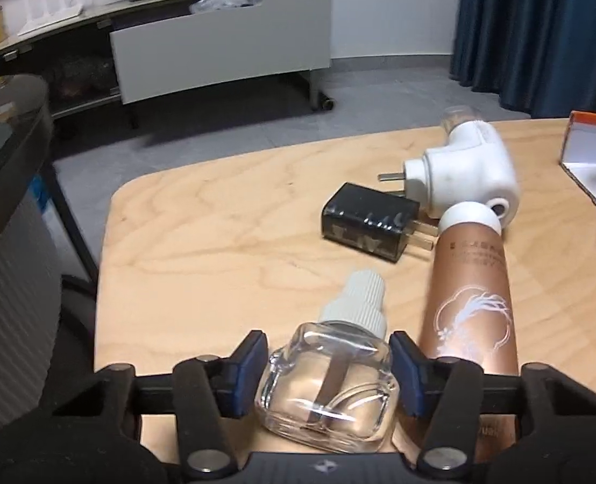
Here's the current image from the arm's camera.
Where in the image do you see a wooden table, and how far from the camera (in m)? -> (x=233, y=253), 0.227 metres
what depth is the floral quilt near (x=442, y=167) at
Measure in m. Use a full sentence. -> This image doesn't seem to have a floral quilt in it.
the depth at the rose-gold tube? Measure in m. Tell me briefly. -> The camera is 0.151 metres from the rose-gold tube.
Can the camera see the black charger right now? Return a boolean. -> True
